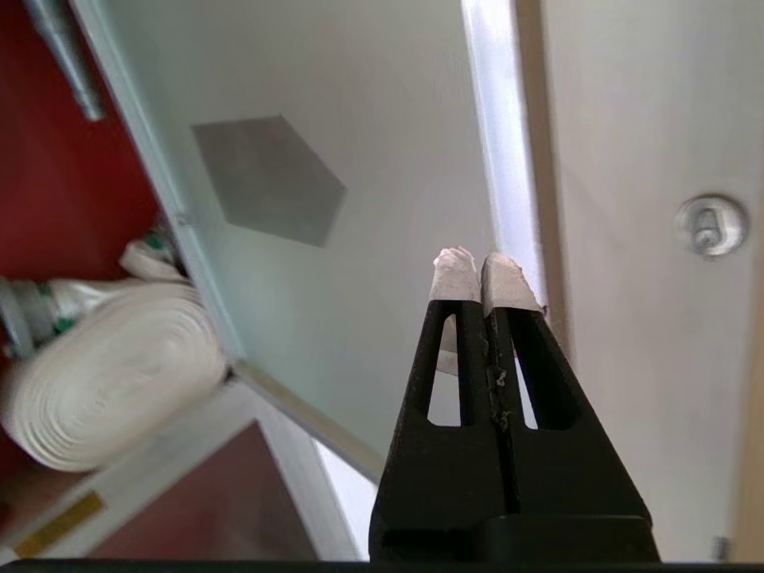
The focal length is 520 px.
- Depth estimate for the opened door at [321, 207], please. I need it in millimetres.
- That's 455 millimetres.
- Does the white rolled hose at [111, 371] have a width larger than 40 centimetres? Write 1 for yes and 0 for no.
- 0
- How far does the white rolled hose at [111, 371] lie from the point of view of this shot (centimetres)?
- About 68.2 centimetres.
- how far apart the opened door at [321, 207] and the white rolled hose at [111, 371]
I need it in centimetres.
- 44.1 centimetres
